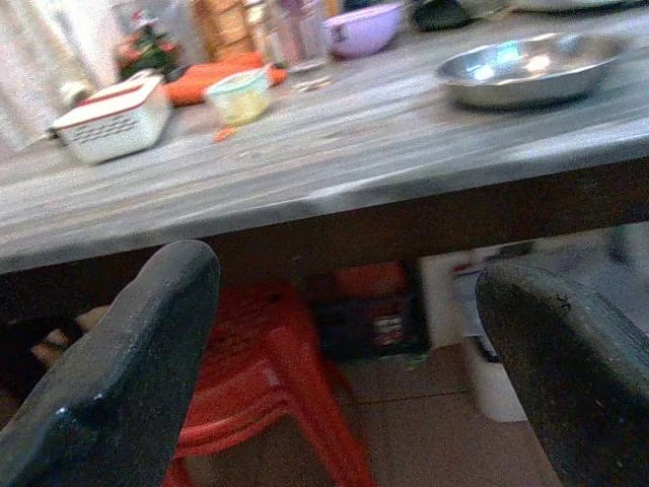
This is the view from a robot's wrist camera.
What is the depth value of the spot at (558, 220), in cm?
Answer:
approx. 30.5 cm
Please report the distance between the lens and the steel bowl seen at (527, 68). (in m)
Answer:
approx. 0.387 m
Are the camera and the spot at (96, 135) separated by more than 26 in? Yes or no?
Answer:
no
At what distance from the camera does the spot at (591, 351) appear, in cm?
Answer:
approx. 6.5 cm
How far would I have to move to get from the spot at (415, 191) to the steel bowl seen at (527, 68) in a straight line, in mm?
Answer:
approx. 210 mm
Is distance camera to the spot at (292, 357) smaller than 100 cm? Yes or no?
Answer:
yes
